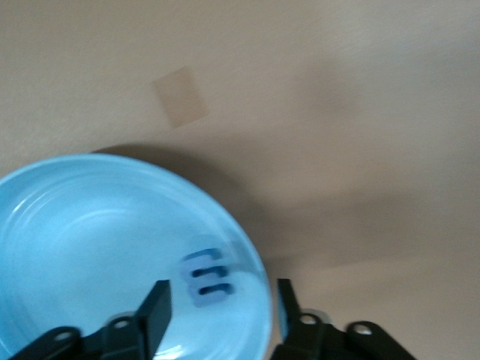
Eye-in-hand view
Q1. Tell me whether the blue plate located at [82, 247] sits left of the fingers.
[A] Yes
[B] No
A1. [A]

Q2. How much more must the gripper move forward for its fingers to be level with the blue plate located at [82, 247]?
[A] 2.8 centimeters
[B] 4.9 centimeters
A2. [A]

